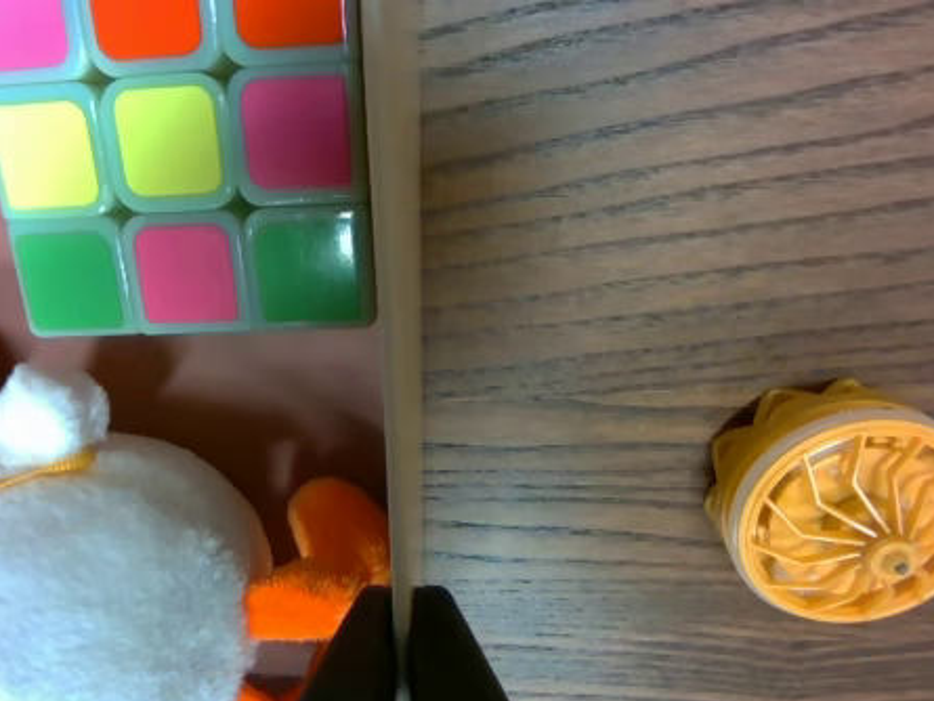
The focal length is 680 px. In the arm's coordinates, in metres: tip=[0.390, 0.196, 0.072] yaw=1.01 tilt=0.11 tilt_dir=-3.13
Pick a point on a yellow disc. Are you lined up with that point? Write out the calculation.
Yellow disc: at (851, 496)
Going straight down, the gripper lands at: (416, 412)
Offset right in the image ≈ 0.092 m
Offset up in the image ≈ -0.005 m
Image right, in the arm's axes = (cos(yaw), sin(yaw)) = (cos(1.01), sin(1.01)) = (0.532, 0.847)
Image up, in the arm's axes = (-sin(yaw), cos(yaw)) = (-0.847, 0.532)
Move = offset right · image right + offset up · image up = 0.092 · (0.532, 0.847) + (-0.005) · (-0.847, 0.532) = (0.053, 0.075) m
Goal = tip + move = (0.390, 0.196) + (0.053, 0.075) = (0.443, 0.271) m
Length of the move = √(0.053² + 0.075²) = 0.092 m
Lined up (within 0.02 m)? 0.092 ≥ 0.02, so no
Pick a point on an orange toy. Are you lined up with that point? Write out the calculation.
Orange toy: at (301, 599)
Going straight down, the gripper lands at: (416, 412)
Offset right in the image ≈ -0.022 m
Offset up in the image ≈ -0.028 m
Image right, in the arm's axes = (cos(yaw), sin(yaw)) = (cos(1.01), sin(1.01)) = (0.532, 0.847)
Image up, in the arm's axes = (-sin(yaw), cos(yaw)) = (-0.847, 0.532)
Move = offset right · image right + offset up · image up = -0.022 · (0.532, 0.847) + (-0.028) · (-0.847, 0.532) = (0.012, -0.034) m
Goal = tip + move = (0.390, 0.196) + (0.012, -0.034) = (0.402, 0.162) m
Length of the move = √(0.012² + (-0.034)²) = 0.036 m
Lined up (within 0.02 m)? 0.036 ≥ 0.02, so no
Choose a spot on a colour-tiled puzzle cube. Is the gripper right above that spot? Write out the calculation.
Colour-tiled puzzle cube: at (175, 105)
Going straight down, the gripper lands at: (416, 412)
Offset right in the image ≈ -0.035 m
Offset up in the image ≈ 0.069 m
Image right, in the arm's axes = (cos(yaw), sin(yaw)) = (cos(1.01), sin(1.01)) = (0.532, 0.847)
Image up, in the arm's axes = (-sin(yaw), cos(yaw)) = (-0.847, 0.532)
Move = offset right · image right + offset up · image up = -0.035 · (0.532, 0.847) + 0.069 · (-0.847, 0.532) = (-0.077, 0.007) m
Goal = tip + move = (0.390, 0.196) + (-0.077, 0.007) = (0.313, 0.203) m
Length of the move = √((-0.077)² + 0.007²) = 0.077 m
Lined up (within 0.02 m)? 0.077 ≥ 0.02, so no
